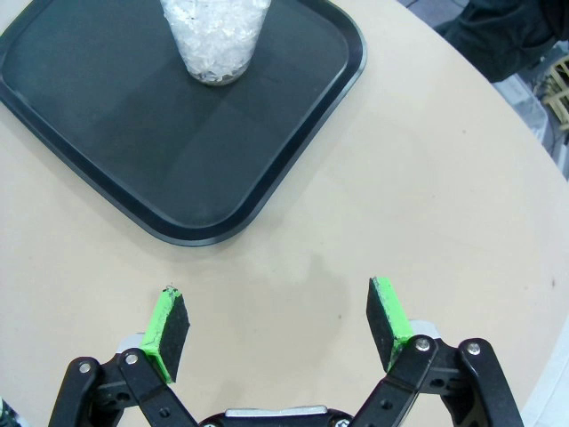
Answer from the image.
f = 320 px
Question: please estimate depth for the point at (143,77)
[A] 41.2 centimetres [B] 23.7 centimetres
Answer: [B]

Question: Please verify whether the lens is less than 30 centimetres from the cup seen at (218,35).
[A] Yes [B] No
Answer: [A]

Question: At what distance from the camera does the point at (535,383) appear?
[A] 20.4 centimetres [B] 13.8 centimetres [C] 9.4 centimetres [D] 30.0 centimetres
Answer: [D]

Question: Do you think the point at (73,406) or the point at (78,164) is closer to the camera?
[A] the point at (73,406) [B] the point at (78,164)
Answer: [A]

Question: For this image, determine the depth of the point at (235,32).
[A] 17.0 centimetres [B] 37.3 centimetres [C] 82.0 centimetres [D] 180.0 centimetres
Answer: [A]

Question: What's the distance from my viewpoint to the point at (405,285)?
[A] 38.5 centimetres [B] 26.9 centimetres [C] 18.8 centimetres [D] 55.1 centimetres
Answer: [B]

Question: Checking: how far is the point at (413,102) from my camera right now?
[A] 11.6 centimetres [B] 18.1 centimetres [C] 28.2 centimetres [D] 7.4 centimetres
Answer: [C]

